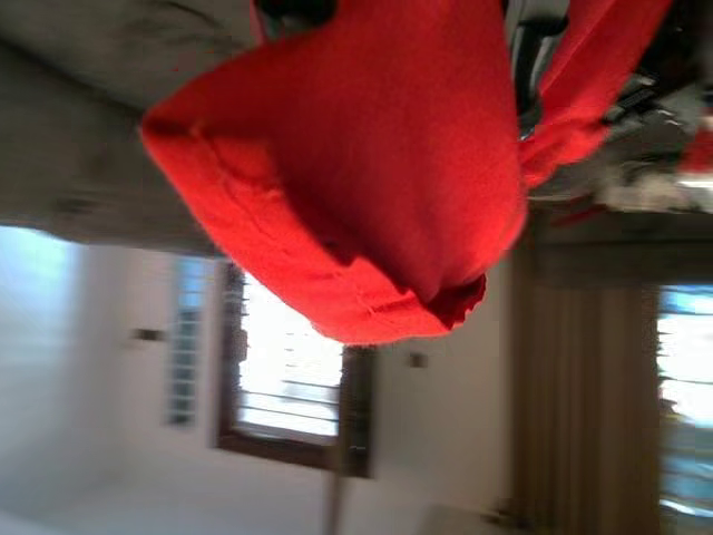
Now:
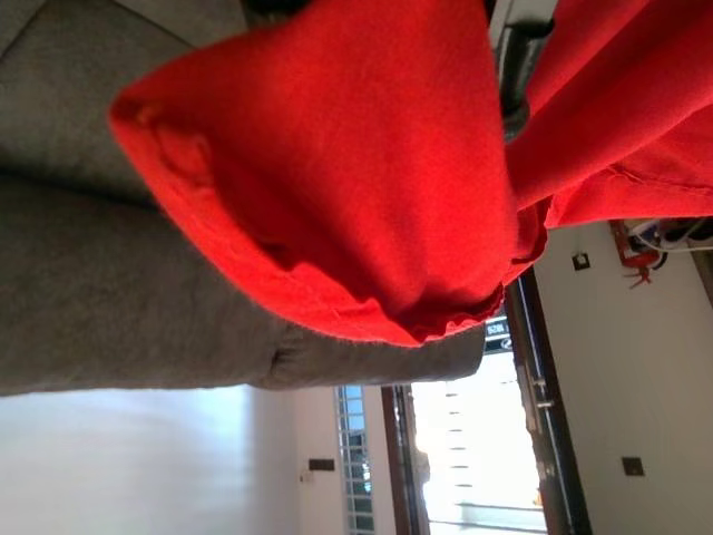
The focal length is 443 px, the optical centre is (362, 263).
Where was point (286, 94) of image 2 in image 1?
moved
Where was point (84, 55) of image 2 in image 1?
out of view
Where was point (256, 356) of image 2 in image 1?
[58, 209]
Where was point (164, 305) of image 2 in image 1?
out of view
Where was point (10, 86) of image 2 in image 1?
out of view
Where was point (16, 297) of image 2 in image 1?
out of view
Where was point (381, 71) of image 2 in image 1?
moved
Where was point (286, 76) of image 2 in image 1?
moved
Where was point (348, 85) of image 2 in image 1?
moved
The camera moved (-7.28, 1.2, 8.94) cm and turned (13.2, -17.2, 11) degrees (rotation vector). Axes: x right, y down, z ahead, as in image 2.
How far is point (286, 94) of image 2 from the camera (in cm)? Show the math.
In image 1: it moved, so can't triangulate
Estimated depth: about 6.7 cm
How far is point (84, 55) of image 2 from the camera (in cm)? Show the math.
In image 1: out of view, so can't triangulate
Estimated depth: about 42.0 cm
